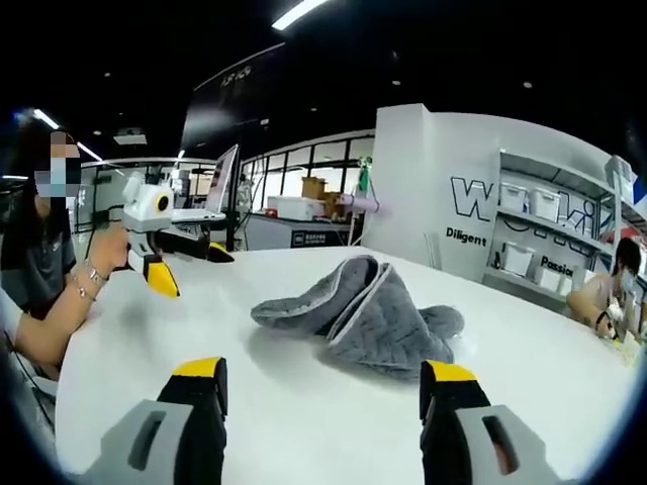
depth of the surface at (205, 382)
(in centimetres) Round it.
~7 centimeters.
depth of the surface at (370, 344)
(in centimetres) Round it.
~24 centimeters.
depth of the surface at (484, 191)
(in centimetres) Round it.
~167 centimeters.
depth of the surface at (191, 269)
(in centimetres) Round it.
~47 centimeters.
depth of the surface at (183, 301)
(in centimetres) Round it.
~32 centimeters.
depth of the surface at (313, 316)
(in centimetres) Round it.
~27 centimeters.
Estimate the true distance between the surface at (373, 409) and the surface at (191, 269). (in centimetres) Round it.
~51 centimeters.
